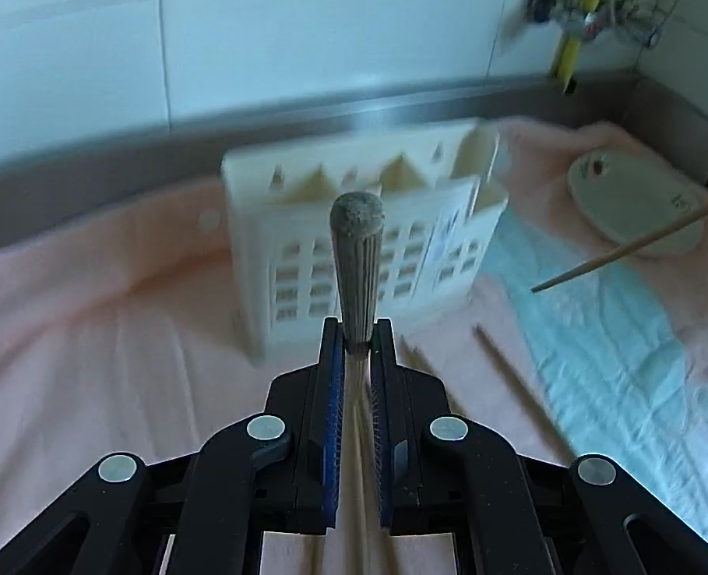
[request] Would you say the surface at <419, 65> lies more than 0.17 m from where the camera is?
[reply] Yes.
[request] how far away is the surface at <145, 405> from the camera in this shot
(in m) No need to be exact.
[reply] 0.31 m.
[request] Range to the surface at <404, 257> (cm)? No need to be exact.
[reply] 31 cm.
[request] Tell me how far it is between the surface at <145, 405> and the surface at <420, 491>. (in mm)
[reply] 287 mm.
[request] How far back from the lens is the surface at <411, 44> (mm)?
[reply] 395 mm.
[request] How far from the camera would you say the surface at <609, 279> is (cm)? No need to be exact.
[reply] 44 cm.
